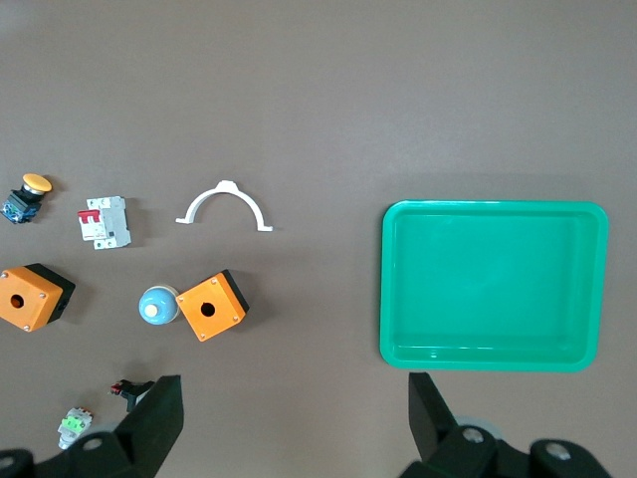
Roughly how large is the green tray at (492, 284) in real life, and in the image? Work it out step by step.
True size ≈ 32.9 cm
Edge pixels: (382, 283), (603, 287)
Apparent size = sqrt((603 - 382)^2 + (287 - 283)^2) = 221 px
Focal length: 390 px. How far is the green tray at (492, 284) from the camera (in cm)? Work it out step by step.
Distance = focal length * true size / apparent size = 390 * 32.9 / 221 = 58.1 cm
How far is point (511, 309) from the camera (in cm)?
61.0
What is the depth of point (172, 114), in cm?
59.8
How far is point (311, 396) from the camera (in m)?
0.647
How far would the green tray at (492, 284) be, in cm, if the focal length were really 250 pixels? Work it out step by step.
Distance = focal length * true size / apparent size = 250 * 32.9 / 221 = 37.2 cm
